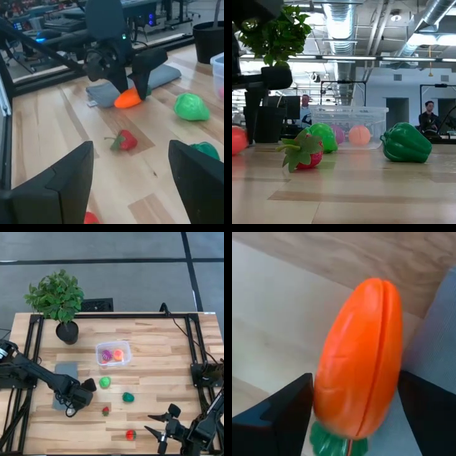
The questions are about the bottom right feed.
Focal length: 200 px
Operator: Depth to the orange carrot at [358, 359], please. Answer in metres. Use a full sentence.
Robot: Measured from the camera, the orange carrot at [358, 359] is 0.080 metres away.
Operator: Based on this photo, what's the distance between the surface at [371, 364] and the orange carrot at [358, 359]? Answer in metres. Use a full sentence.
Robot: A string stretched from the surface at [371, 364] to the orange carrot at [358, 359] would measure 0.005 metres.
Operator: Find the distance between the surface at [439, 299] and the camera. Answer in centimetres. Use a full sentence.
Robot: The depth of the surface at [439, 299] is 9.5 centimetres.
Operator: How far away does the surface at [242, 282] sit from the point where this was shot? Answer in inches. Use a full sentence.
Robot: The surface at [242, 282] lies at roughly 4.4 inches from the camera.
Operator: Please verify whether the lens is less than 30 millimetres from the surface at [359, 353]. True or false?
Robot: False
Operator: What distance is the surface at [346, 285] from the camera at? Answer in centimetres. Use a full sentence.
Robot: Along the camera's viewing axis, the surface at [346, 285] is 10.3 centimetres out.
